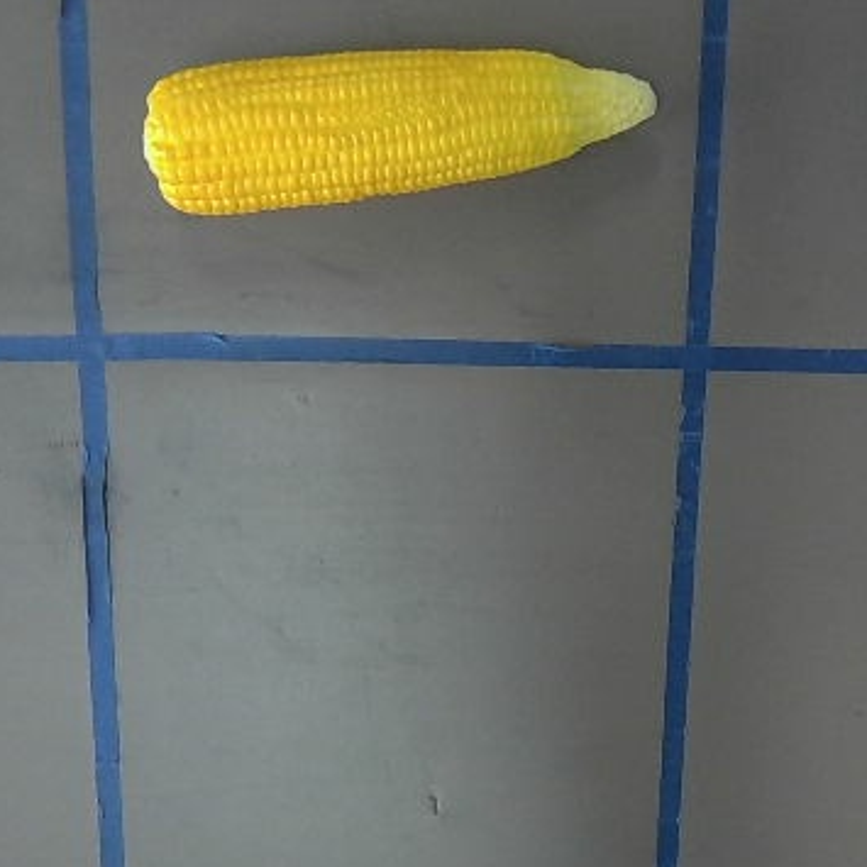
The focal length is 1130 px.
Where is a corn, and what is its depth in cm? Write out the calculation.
Position in the image: (335, 128)
Edges: (144, 148), (651, 90)
Apparent span = sqrt((651 - 144)^2 + (148 - 90)^2) = 510 px
Physical span ≈ 18.2 cm
Depth = focal length * physical span / apparent span = 1130 * 18.2 / 510 = 40.3 cm
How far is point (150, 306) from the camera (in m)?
0.440
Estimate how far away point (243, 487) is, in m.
0.456
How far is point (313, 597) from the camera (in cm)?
46.6
